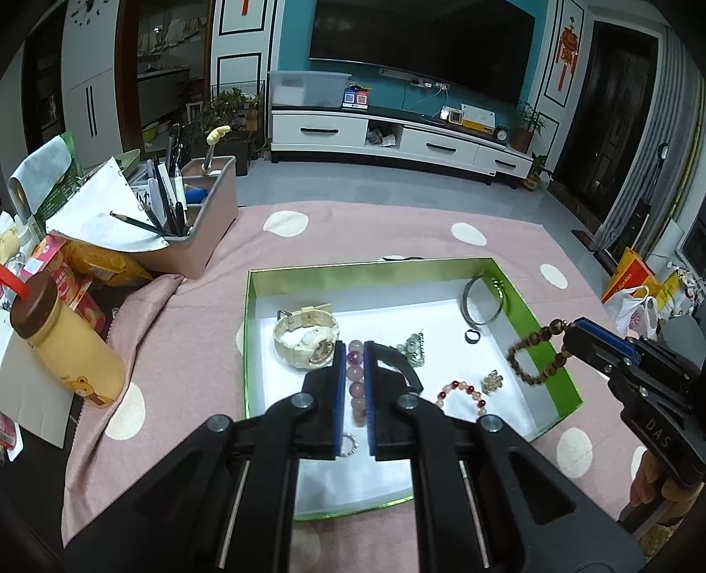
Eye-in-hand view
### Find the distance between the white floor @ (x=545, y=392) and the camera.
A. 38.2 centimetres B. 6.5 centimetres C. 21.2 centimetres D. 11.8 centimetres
C.

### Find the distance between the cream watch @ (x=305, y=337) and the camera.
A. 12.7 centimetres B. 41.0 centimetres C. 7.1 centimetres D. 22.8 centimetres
D.

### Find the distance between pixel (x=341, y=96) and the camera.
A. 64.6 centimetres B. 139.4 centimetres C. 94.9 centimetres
B.

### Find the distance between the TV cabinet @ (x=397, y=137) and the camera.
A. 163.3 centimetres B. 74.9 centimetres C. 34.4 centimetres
A.

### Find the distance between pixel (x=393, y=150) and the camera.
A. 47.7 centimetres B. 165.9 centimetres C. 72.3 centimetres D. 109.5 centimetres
B.

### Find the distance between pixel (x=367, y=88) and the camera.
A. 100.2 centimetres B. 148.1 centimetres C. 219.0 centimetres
B.

